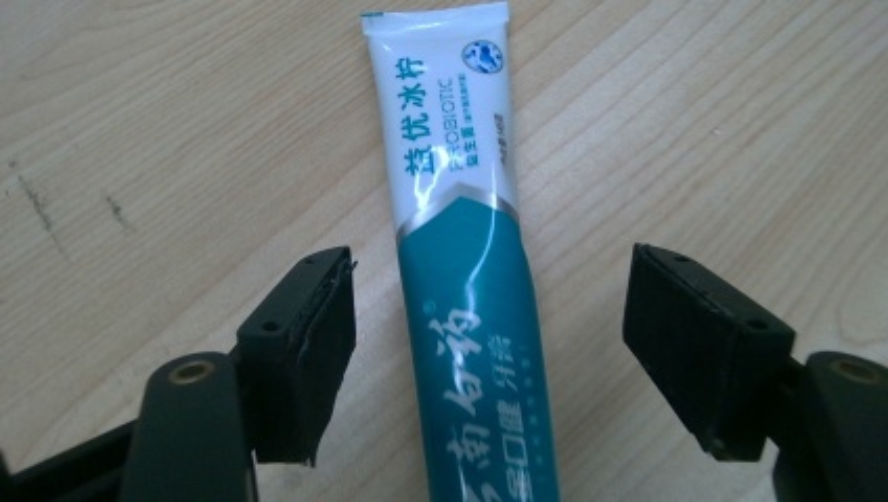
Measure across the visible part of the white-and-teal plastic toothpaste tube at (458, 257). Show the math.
Real span ≈ 3.2 cm
Opposite edges: (398, 263), (521, 251)
Span in pixels = √((521 - 398)² + (263 - 251)²) = 124 px
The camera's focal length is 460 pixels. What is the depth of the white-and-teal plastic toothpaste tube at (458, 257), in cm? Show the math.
Distance = focal length × real span / span in pixels = 460 × 3.2 / 124 = 11.9 cm
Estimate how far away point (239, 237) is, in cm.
14.2
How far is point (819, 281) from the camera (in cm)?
12.8
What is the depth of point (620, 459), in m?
0.123
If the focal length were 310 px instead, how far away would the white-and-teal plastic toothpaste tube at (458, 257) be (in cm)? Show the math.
Distance = focal length × real span / span in pixels = 310 × 3.2 / 124 = 8.0 cm
